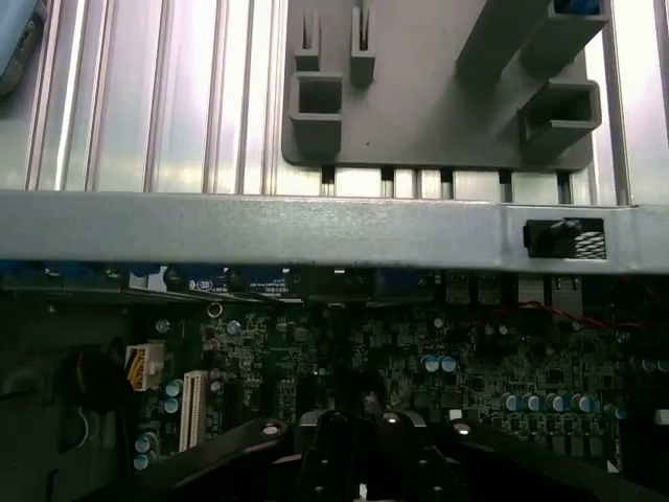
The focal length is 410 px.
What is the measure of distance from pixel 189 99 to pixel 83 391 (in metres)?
0.20

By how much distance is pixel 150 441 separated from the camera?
0.22 m

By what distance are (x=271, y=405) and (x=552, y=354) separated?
16.4 centimetres

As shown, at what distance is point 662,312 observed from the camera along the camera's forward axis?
243 millimetres

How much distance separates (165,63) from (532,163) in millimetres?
262

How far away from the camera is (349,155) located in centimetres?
27.2

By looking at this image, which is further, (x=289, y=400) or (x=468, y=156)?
(x=468, y=156)

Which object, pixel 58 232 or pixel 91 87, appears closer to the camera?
pixel 58 232

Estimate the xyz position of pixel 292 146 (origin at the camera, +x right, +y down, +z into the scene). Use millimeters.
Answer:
(-27, -72, 273)

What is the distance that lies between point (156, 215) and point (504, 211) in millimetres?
82

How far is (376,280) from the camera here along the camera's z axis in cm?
13.3

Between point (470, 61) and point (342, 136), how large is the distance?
0.10 m

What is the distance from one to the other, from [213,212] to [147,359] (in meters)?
0.15

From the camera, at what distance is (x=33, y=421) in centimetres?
16.2

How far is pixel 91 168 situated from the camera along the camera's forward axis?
0.27 meters

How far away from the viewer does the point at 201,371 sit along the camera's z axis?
229 millimetres

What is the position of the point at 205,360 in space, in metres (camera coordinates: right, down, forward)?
(-0.074, 0.060, 0.237)

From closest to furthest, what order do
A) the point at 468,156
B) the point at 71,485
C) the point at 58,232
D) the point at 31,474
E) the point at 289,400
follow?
the point at 58,232
the point at 31,474
the point at 71,485
the point at 289,400
the point at 468,156

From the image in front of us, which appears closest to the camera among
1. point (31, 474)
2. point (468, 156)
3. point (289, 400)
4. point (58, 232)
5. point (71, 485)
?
point (58, 232)

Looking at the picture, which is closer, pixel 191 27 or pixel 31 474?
pixel 31 474

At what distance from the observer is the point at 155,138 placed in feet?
0.91

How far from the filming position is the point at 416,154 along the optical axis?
0.27 metres

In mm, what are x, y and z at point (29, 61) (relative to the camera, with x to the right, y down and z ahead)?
(-214, -137, 287)
